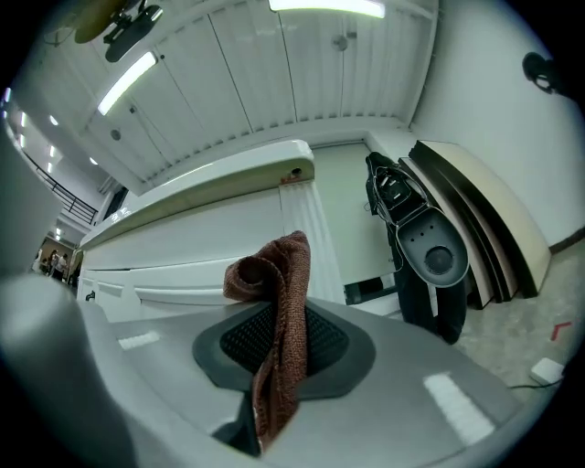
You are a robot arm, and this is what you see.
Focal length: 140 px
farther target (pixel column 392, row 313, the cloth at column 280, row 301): pixel column 392, row 313
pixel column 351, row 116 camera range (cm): 176
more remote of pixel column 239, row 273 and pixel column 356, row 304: pixel column 356, row 304
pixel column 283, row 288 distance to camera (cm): 9
